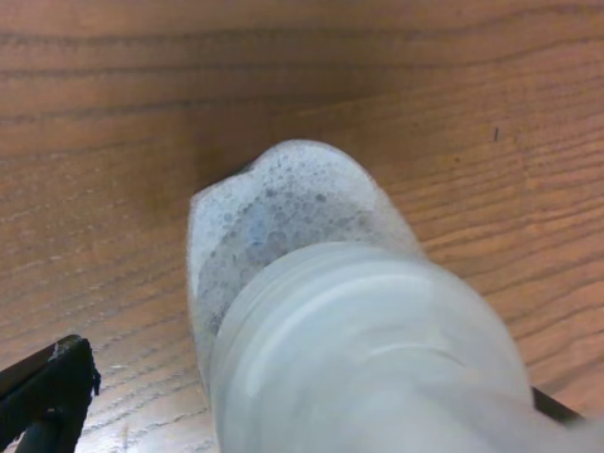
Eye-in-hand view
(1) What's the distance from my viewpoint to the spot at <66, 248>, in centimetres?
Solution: 15.5 centimetres
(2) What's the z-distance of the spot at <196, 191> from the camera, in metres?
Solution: 0.166 metres
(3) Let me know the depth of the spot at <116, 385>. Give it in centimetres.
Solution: 16.0 centimetres
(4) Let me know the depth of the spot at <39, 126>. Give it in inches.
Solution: 6.0 inches
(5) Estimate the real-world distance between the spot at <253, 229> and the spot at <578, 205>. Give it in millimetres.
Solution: 155 millimetres
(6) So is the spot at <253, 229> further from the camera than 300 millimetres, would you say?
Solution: no
